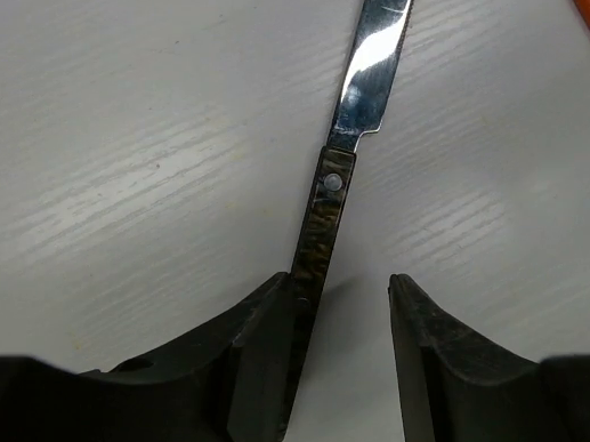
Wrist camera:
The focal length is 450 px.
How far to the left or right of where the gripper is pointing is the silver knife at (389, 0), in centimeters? Right 1.7 centimeters
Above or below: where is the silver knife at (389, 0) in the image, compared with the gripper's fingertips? Above
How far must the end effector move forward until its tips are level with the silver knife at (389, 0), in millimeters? 74 millimeters
